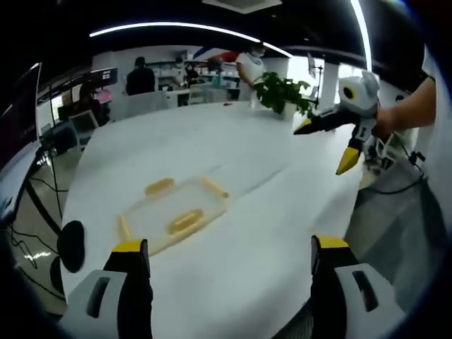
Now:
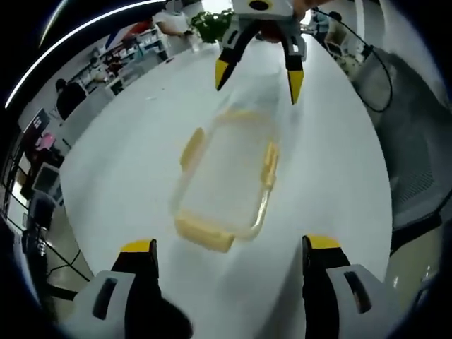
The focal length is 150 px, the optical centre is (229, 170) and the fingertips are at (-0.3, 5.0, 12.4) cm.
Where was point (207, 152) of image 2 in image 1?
[168, 196]
